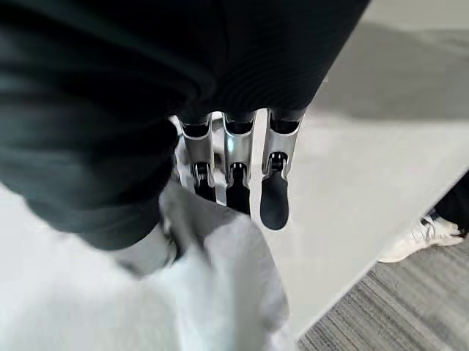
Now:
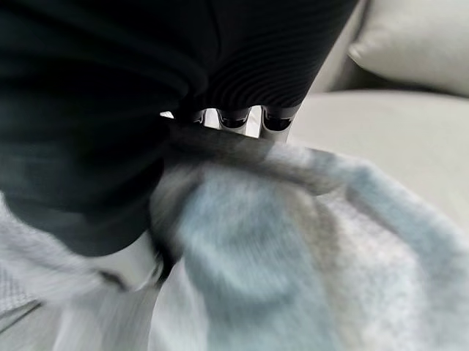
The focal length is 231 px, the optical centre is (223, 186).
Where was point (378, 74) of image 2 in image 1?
out of view
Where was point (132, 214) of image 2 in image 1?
on the gripper
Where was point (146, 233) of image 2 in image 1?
on the gripper
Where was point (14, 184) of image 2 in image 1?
on the gripper
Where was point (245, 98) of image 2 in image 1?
on the gripper
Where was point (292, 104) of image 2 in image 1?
on the gripper
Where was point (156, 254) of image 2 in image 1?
on the gripper
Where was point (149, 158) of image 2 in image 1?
on the gripper
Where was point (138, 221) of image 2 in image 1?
on the gripper
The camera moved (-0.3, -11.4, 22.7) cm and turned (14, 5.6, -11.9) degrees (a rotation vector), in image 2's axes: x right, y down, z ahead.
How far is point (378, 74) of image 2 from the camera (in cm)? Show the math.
Same point in image 1: out of view, so can't triangulate
Depth ≈ 46.2 cm
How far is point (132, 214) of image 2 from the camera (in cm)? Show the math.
Same point in image 1: it moves with the camera, so can't triangulate
Depth ≈ 7.5 cm
